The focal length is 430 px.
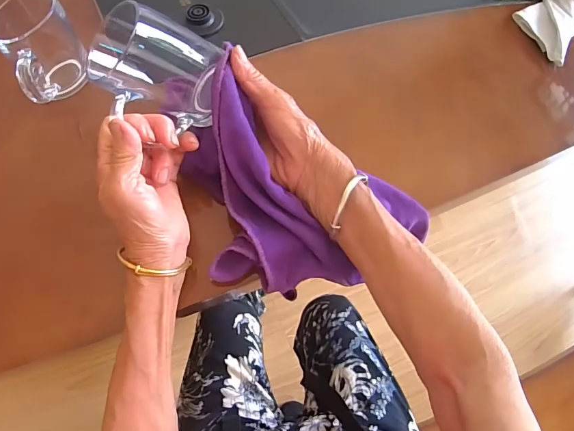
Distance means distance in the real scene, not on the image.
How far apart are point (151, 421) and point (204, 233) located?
0.668 ft

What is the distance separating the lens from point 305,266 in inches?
14.57

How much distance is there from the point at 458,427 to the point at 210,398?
14.26 inches

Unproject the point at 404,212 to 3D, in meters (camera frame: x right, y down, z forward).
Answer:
(0.113, -0.006, 0.396)

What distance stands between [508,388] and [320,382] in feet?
1.155

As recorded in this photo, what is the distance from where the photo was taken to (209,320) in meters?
0.597

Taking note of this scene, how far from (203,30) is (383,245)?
315 mm

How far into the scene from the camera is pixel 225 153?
0.341 meters

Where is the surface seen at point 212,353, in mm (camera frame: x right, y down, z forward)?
(-101, 193, 566)

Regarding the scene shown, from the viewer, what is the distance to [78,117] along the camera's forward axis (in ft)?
1.318

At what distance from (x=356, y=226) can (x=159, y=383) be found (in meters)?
0.202

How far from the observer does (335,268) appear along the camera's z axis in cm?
37.1

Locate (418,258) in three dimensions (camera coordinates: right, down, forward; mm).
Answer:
(103, 30, 316)

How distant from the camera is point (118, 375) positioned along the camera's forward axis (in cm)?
30.0

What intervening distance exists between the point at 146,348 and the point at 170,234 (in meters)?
0.092

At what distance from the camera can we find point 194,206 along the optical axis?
0.447 metres

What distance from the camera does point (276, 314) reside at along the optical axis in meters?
1.053

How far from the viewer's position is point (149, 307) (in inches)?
12.10
